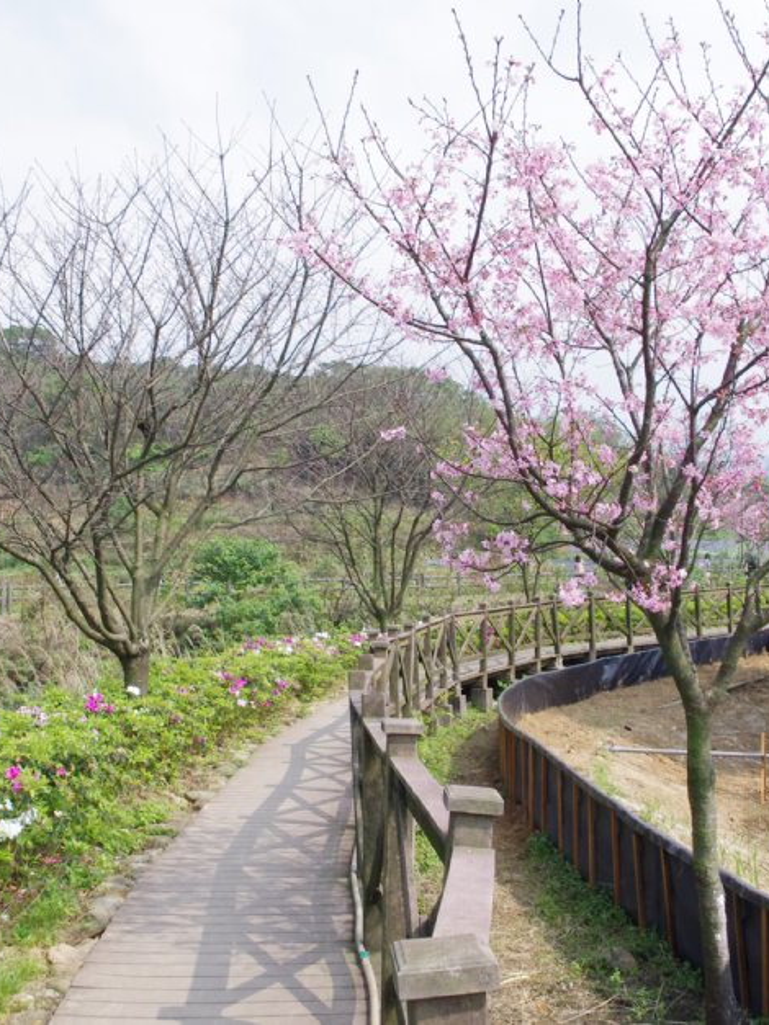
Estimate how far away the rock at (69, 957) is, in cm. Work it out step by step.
Edge pixels: (47, 950), (90, 950)
Real size ≈ 21.4 cm
Size in pixels = 90 − 47 = 43 px
Focal length ≈ 1030 px
Depth = focal length × real size / size in pixels = 1030 × 21.4 / 43 = 512.6 cm
